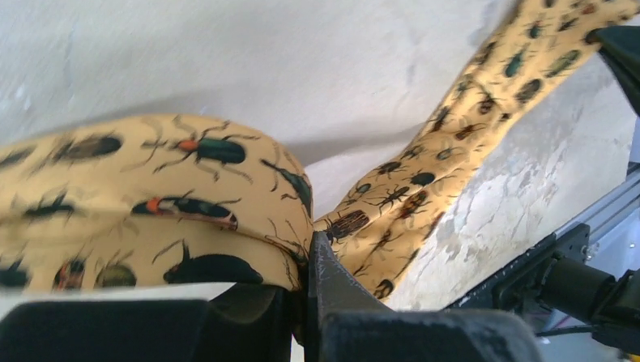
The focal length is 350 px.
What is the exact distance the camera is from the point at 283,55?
0.197 m

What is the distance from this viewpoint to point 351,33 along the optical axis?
0.711 ft

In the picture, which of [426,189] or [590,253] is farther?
[590,253]

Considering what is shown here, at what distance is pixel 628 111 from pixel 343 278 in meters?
0.576

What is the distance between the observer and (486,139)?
282 millimetres

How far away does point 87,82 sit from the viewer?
154 millimetres

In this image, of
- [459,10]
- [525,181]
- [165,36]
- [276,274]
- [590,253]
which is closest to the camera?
[276,274]

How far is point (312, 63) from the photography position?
0.208m

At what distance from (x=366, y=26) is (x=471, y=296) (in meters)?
0.294

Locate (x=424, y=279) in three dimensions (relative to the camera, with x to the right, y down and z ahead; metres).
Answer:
(0.097, 0.091, 0.318)

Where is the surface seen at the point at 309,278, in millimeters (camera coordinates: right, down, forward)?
(-3, 27, 96)

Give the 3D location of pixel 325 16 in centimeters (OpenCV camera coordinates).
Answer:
(0.3, -9.7, 20.5)

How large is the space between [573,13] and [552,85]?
5.7 cm

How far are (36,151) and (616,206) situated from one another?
685 millimetres

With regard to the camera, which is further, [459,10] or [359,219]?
[459,10]

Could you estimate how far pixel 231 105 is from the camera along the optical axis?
0.189 m

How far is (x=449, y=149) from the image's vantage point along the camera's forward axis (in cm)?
26.6

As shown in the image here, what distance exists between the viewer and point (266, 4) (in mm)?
186

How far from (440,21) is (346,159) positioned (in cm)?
12.5

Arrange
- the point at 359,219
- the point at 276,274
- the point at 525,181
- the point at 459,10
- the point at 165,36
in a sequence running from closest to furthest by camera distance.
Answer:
the point at 276,274 → the point at 165,36 → the point at 359,219 → the point at 459,10 → the point at 525,181

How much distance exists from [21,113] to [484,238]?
0.373 meters

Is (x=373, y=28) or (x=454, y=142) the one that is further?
(x=454, y=142)

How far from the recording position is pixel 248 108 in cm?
19.5
